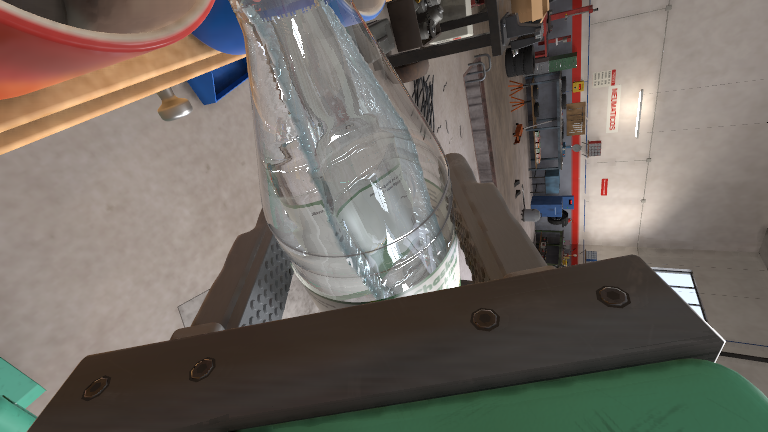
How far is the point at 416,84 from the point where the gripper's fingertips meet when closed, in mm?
3266

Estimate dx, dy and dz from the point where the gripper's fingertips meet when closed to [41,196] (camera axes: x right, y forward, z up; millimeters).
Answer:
(-946, 824, 44)

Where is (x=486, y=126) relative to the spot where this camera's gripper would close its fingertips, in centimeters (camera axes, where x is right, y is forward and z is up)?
(171.4, 568.9, 148.0)

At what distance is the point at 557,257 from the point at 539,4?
11.331m

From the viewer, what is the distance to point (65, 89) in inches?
5.72

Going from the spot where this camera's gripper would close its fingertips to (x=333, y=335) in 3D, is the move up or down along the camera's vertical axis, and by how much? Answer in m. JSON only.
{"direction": "down", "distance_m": 0.032}

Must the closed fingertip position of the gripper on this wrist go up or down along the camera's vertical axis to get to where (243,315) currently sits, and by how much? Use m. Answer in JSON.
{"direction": "down", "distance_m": 0.036}

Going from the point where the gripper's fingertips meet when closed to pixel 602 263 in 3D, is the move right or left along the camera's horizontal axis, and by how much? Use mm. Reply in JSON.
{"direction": "right", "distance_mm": 46}

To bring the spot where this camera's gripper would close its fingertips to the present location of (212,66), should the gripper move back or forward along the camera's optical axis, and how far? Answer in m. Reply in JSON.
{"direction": "forward", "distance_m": 0.076}

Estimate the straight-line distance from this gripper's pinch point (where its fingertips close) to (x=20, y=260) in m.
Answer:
1.255

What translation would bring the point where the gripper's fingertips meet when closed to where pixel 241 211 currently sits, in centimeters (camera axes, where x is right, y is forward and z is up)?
(-62.6, 140.5, 1.0)

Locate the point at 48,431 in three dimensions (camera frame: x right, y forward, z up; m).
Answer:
(-0.056, 0.059, -0.036)

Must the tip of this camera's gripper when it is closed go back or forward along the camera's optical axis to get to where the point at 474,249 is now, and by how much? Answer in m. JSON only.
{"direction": "back", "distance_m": 0.058}

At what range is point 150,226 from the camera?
1226 millimetres

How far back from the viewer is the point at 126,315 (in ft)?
3.817

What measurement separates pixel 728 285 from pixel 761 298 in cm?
65.3

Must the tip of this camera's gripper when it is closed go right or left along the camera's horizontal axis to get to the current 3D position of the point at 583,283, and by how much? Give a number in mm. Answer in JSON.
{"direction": "right", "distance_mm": 41}

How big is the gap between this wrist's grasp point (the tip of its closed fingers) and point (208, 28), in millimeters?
124

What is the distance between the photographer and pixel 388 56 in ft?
8.152

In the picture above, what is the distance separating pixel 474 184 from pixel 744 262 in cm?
1401.8
